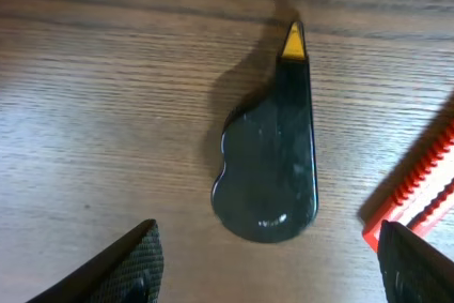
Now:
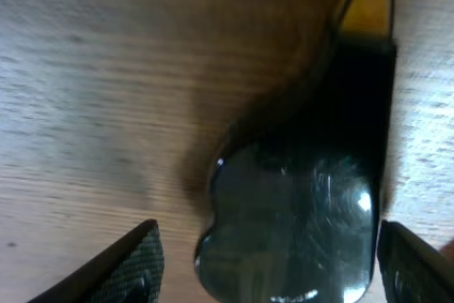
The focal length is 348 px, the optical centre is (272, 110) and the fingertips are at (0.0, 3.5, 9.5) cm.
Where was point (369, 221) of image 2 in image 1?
[309, 162]
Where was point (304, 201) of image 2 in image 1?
[273, 153]
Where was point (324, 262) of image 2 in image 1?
[287, 193]
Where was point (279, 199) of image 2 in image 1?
[259, 152]
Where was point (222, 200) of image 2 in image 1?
[228, 154]
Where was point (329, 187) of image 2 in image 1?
[285, 141]
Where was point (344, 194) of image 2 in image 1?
[294, 145]
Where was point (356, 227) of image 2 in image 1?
[302, 167]
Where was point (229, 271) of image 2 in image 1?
[232, 201]
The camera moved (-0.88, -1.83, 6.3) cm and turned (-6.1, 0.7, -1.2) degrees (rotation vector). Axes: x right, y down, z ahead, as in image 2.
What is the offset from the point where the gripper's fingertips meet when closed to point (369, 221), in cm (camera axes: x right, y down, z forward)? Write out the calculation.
In image 1: (309, 162)
Lens distortion: small
Corrected for the turn = (309, 162) rotated by (6.1, -0.7, 1.2) degrees = (304, 125)
Parallax in y = 125 - 221 = -96 px
Pixels from centre = 125 - 110 = 15 px
Depth = (focal length · move down - pixels from centre · move ahead) / parallax = (348 · (-1.83) - 15 · 6.3) / (-96) = (-636.84 - 94.5) / (-96) = -731.34 / (-96) = 7.6 cm
Right of the camera = (x - centre x) · depth / focal length = (369 - 272) · 7.6 / 348 = 2.1 cm
Down from the camera = (y - centre y) · depth / focal length = (221 - 110) · 7.6 / 348 = 2.4 cm
From the fingertips = (right, down, depth) - fingertips = (2.1, 2.4, 7.6) - (0.0, 3.5, 9.5) = (2.1, -1.1, -1.9) cm
Between the fingers? maybe
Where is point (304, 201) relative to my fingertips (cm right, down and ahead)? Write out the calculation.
In image 1: (273, 153)
Lens distortion: small
Corrected for the turn = (273, 153) rotated by (6.1, -0.7, 1.2) degrees = (268, 116)
Parallax in y = 116 - 201 = -85 px
Pixels from centre = 116 - 110 = 6 px
Depth = (focal length · move down - pixels from centre · move ahead) / parallax = (348 · (-1.83) - 6 · 6.3) / (-85) = (-636.84 - 37.8) / (-85) = -674.64 / (-85) = 7.9 cm
Right of the camera = (x - centre x) · depth / focal length = (304 - 272) · 7.9 / 348 = 0.7 cm
Down from the camera = (y - centre y) · depth / focal length = (201 - 110) · 7.9 / 348 = 2.1 cm
From the fingertips = (right, down, depth) - fingertips = (0.7, 2.1, 7.9) - (0.0, 3.5, 9.5) = (0.7, -1.4, -1.6) cm
Between the fingers? no
